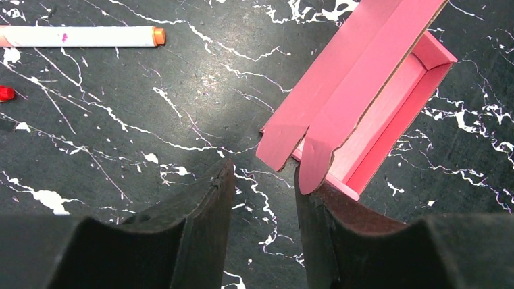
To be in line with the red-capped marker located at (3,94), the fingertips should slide 16.1 cm left.
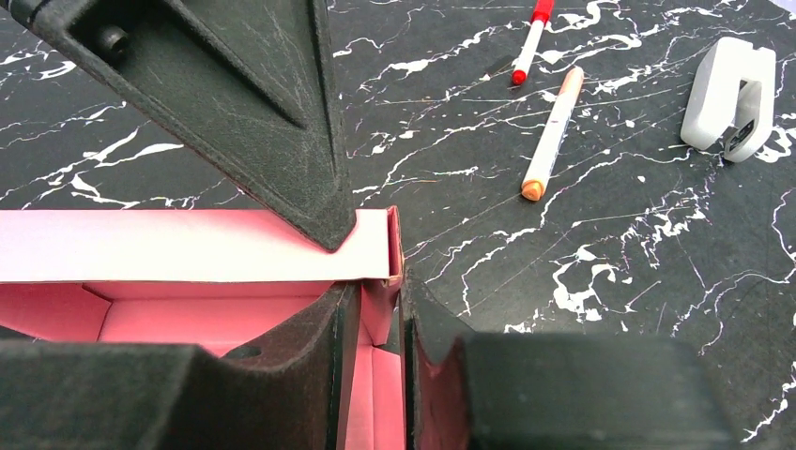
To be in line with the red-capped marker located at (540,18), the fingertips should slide 12.3 cm right.
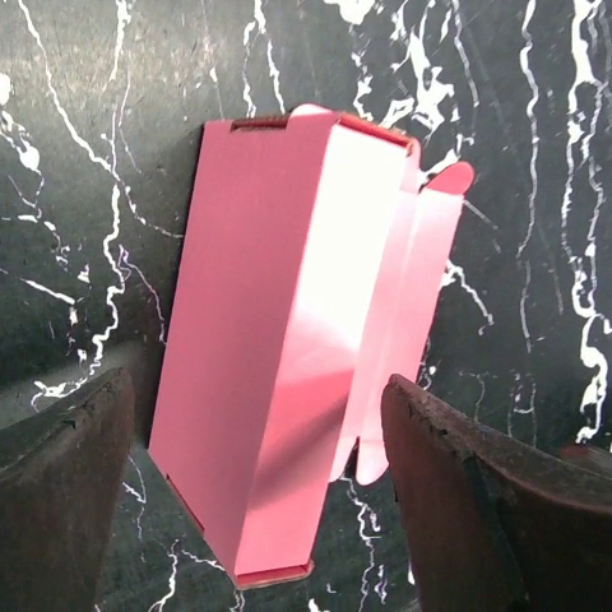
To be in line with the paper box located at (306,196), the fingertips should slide 1.3 cm right.
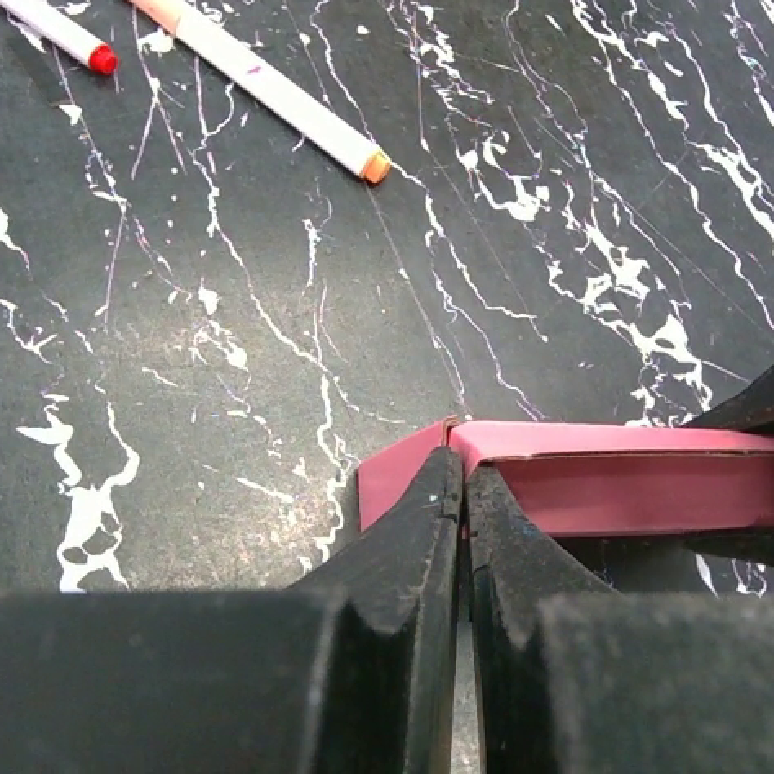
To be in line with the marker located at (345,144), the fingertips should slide 4.6 cm left.
